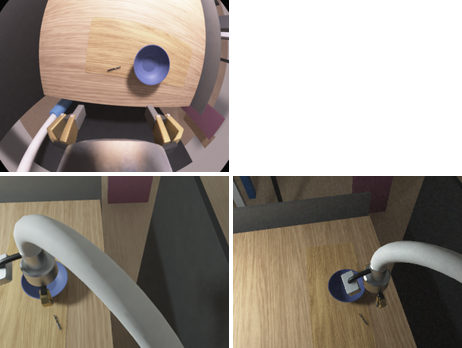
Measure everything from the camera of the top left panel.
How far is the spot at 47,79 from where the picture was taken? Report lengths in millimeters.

371mm

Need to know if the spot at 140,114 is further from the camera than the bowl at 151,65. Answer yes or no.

Yes

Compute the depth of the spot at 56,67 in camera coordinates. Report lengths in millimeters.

351mm

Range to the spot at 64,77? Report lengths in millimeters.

372mm

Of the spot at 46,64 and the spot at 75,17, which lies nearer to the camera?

The spot at 75,17

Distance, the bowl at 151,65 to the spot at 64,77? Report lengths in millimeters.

421mm

